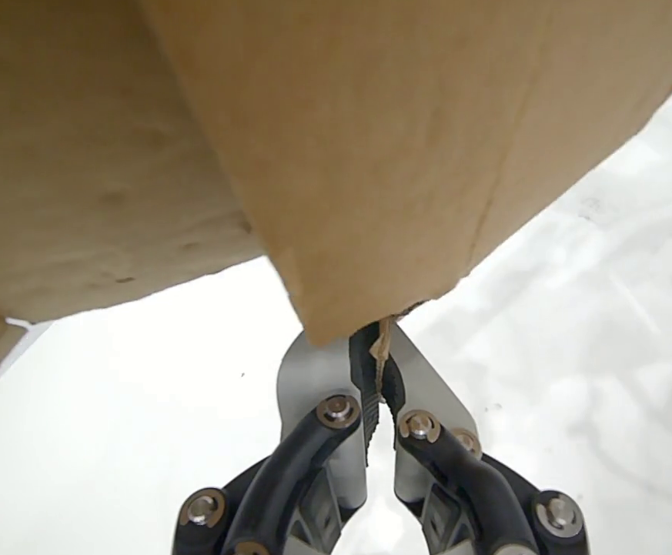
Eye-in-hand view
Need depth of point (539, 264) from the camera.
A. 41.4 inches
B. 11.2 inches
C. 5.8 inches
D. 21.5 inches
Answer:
B
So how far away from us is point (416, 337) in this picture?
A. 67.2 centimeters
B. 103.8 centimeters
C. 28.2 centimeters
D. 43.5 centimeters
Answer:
C
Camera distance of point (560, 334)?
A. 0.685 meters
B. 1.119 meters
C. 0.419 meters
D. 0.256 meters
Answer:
D
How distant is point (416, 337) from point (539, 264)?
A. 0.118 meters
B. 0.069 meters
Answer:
A
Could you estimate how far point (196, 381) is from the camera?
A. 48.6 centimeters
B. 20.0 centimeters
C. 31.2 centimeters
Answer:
C
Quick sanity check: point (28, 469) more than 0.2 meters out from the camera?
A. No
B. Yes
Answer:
B
